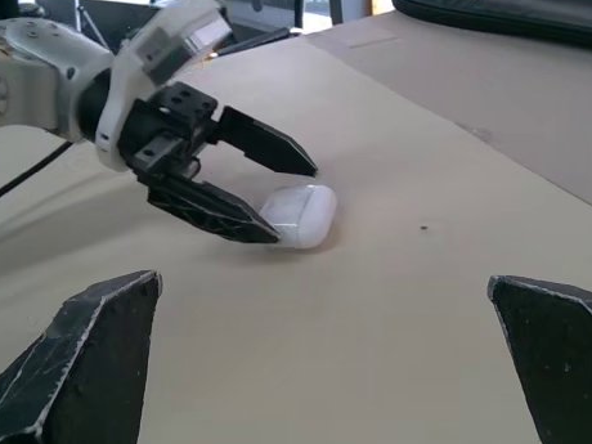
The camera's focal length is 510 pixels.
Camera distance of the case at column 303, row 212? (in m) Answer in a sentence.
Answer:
In camera coordinates, the case at column 303, row 212 has a depth of 0.29 meters.
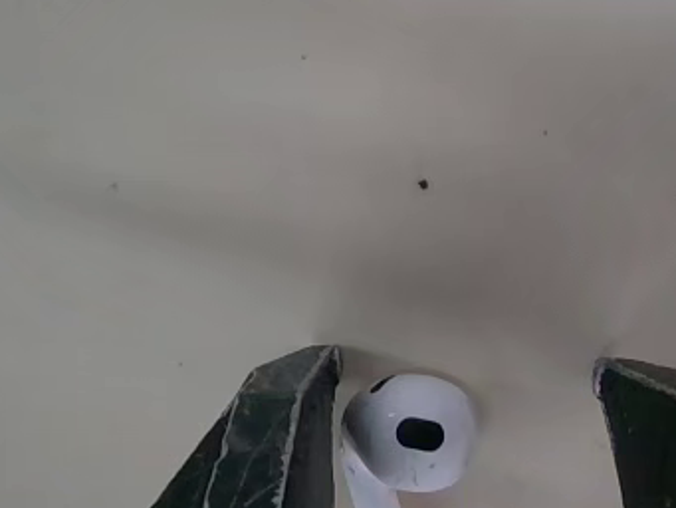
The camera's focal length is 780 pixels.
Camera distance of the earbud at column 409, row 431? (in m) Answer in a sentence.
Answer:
In camera coordinates, the earbud at column 409, row 431 has a depth of 0.10 meters.
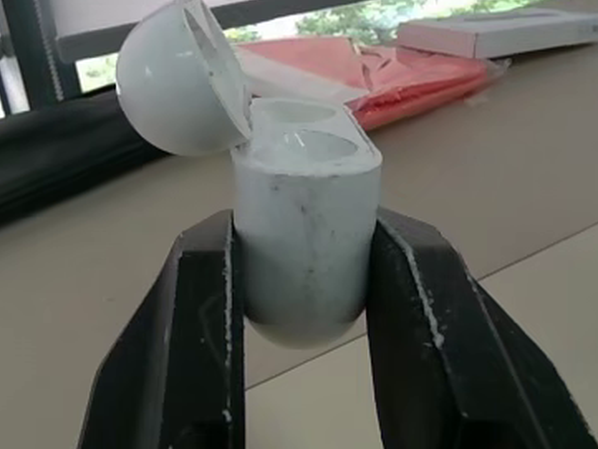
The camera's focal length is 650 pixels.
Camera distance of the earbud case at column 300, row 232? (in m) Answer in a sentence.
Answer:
In camera coordinates, the earbud case at column 300, row 232 has a depth of 0.08 meters.
